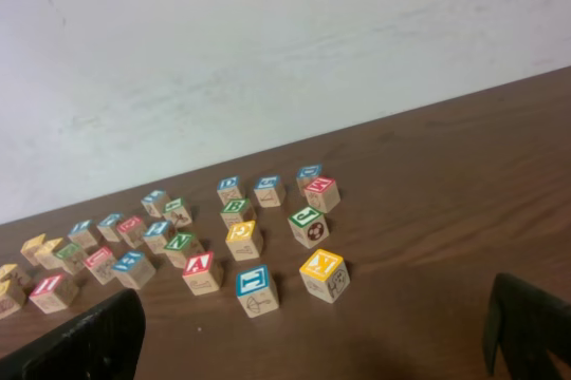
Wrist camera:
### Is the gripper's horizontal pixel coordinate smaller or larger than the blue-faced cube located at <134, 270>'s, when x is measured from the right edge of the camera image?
smaller

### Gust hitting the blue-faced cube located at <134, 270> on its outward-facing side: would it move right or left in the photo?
right

